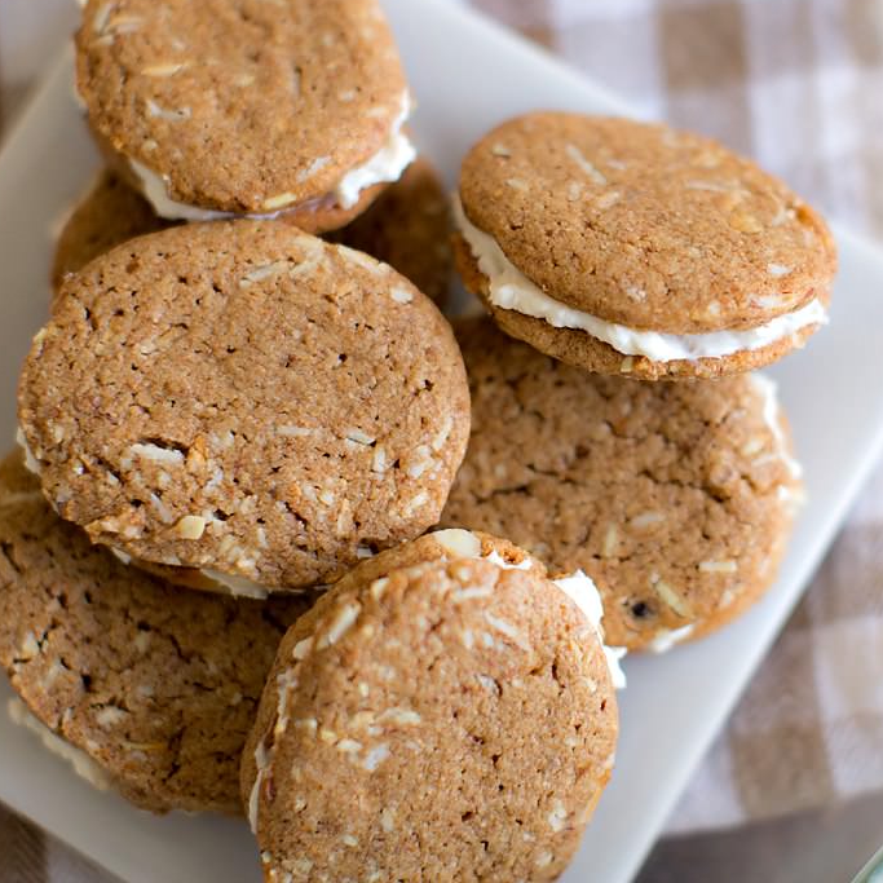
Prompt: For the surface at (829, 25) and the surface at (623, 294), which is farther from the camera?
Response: The surface at (829, 25) is further.

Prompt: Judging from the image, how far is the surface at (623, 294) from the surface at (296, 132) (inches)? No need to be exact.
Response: It's about 2 inches.

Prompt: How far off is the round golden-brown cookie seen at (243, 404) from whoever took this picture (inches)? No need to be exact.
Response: Maybe 11 inches.

